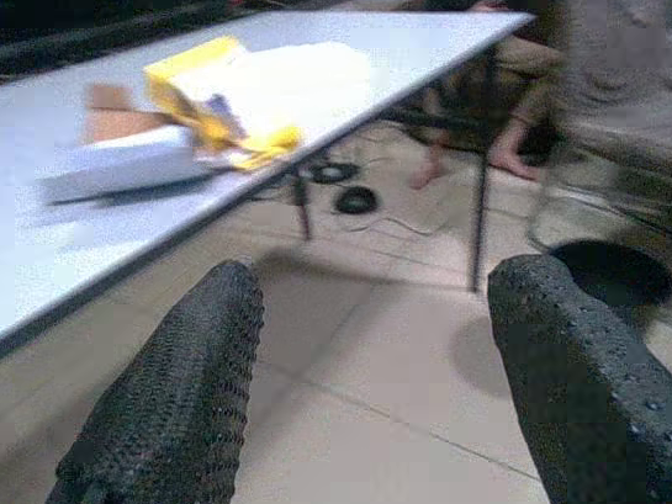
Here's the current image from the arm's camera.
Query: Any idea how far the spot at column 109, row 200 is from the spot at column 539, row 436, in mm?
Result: 423 mm
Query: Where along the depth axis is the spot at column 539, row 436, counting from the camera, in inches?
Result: 3.2 in
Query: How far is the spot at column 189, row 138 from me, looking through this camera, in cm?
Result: 36.7 cm
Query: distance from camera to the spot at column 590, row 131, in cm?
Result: 114.6 cm
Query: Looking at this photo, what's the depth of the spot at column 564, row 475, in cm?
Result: 7.2 cm
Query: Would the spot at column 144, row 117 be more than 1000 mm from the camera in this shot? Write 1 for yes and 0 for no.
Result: 0
